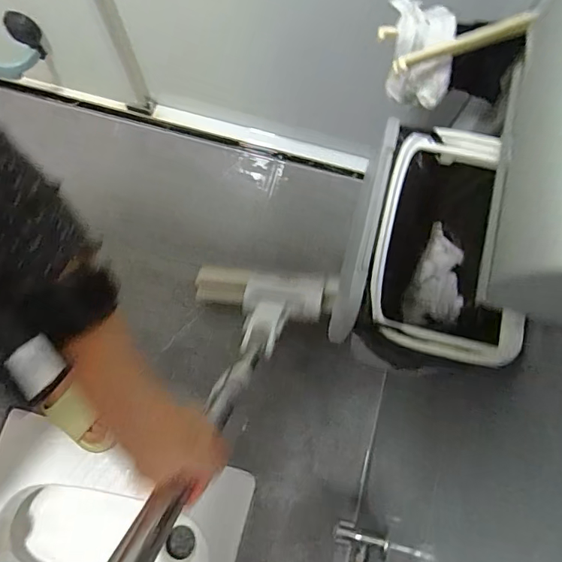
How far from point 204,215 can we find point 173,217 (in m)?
0.073

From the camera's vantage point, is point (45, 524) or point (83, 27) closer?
point (83, 27)

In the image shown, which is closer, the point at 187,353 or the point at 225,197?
the point at 187,353

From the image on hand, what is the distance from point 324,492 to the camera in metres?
0.926

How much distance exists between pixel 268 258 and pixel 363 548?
589mm

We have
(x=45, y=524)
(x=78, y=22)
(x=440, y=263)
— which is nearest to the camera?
(x=440, y=263)

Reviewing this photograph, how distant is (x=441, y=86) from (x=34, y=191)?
0.522m

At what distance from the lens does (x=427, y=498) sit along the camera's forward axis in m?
0.908

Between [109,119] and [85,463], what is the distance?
770 mm

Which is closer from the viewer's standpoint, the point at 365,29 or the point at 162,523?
the point at 162,523

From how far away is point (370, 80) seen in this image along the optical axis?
0.952 m

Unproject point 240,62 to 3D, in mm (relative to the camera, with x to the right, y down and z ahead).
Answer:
(-90, -479, 1007)

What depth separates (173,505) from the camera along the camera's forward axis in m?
0.322

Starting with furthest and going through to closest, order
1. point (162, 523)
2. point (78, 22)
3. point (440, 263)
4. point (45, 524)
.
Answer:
1. point (45, 524)
2. point (78, 22)
3. point (440, 263)
4. point (162, 523)

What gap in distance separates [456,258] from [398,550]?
457mm

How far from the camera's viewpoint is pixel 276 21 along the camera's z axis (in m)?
0.897

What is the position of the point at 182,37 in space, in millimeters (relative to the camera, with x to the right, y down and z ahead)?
(-209, -519, 977)

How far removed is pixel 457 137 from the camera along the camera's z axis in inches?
20.82

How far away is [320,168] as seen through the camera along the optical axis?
1074 millimetres

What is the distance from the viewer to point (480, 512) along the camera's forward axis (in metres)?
0.873

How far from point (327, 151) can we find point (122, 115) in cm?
49.2

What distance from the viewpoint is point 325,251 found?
1.024 metres

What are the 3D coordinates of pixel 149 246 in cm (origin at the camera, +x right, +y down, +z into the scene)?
(-30.2, -7.8, 105.0)
